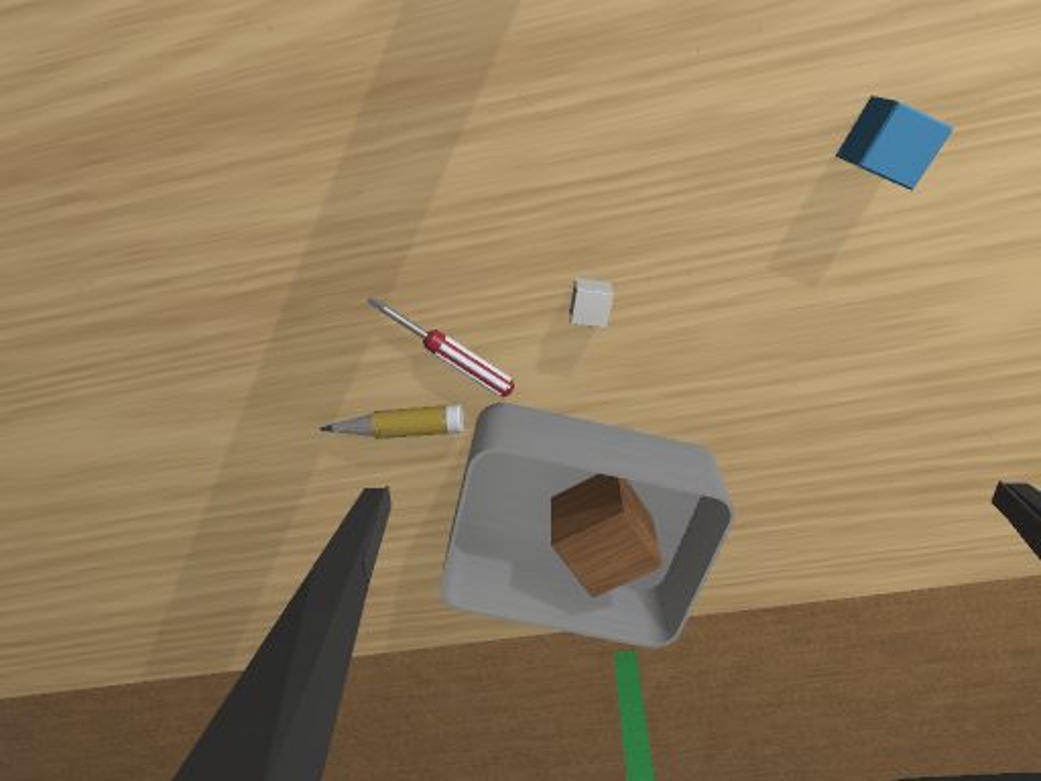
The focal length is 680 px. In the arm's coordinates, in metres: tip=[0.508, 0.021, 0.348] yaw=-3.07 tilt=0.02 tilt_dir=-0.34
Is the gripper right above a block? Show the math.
Block: at (604, 533)
Spot straight below the gripper: (590, 172)
Gap right in the image ≈ 0.011 m
Gap up in the image ≈ -0.205 m
Image right, in the arm's axes = (cos(yaw), sin(yaw)) = (cos(-3.07), sin(-3.07)) = (-0.997, -0.072)
Image up, in the arm's axes = (-sin(yaw), cos(yaw)) = (0.072, -0.997)
Move = gap right × image right + gap up × image up = 0.011 × (-0.997, -0.072) + (-0.205) × (0.072, -0.997) = (-0.026, 0.204) m
Goal = tip + move = (0.508, 0.021) + (-0.026, 0.204) = (0.482, 0.225) m
Length of the move = √((-0.026)² + 0.204²) = 0.206 m
Lined up (within 0.02 m)? 0.206 ≥ 0.02, so no
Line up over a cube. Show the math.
Cube: at (590, 302)
Spot straight below the gripper: (590, 172)
Gap right in the image ≈ 0.001 m
Gap up in the image ≈ -0.067 m
Image right, in the arm's axes = (cos(yaw), sin(yaw)) = (cos(-3.07), sin(-3.07)) = (-0.997, -0.072)
Image up, in the arm's axes = (-sin(yaw), cos(yaw)) = (0.072, -0.997)
Move = gap right × image right + gap up × image up = 0.001 × (-0.997, -0.072) + (-0.067) × (0.072, -0.997) = (-0.006, 0.067) m
Goal = tip + move = (0.508, 0.021) + (-0.006, 0.067) = (0.502, 0.088) m
Length of the move = √((-0.006)² + 0.067²) = 0.067 m
Lined up to begin with (within 0.02 m)? 0.067 ≥ 0.02, so no
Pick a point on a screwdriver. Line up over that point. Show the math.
Screwdriver: at (454, 354)
Spot straight below the gripper: (590, 172)
Gap right in the image ≈ -0.080 m
Gap up in the image ≈ -0.103 m
Image right, in the arm's axes = (cos(yaw), sin(yaw)) = (cos(-3.07), sin(-3.07)) = (-0.997, -0.072)
Image up, in the arm's axes = (-sin(yaw), cos(yaw)) = (0.072, -0.997)
Move = gap right × image right + gap up × image up = -0.080 × (-0.997, -0.072) + (-0.103) × (0.072, -0.997) = (0.072, 0.108) m
Goal = tip + move = (0.508, 0.021) + (0.072, 0.108) = (0.580, 0.129) m
Length of the move = √(0.072² + 0.108²) = 0.130 m
Lined up to begin with (within 0.02 m)? 0.130 ≥ 0.02, so no
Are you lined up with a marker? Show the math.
Marker: at (403, 422)
Spot straight below the gripper: (590, 172)
Gap right in the image ≈ -0.115 m
Gap up in the image ≈ -0.147 m
Image right, in the arm's axes = (cos(yaw), sin(yaw)) = (cos(-3.07), sin(-3.07)) = (-0.997, -0.072)
Image up, in the arm's axes = (-sin(yaw), cos(yaw)) = (0.072, -0.997)
Move = gap right × image right + gap up × image up = -0.115 × (-0.997, -0.072) + (-0.147) × (0.072, -0.997) = (0.104, 0.155) m
Goal = tip + move = (0.508, 0.021) + (0.104, 0.155) = (0.612, 0.176) m
Length of the move = √(0.104² + 0.155²) = 0.187 m
Lined up (within 0.02 m)? 0.187 ≥ 0.02, so no
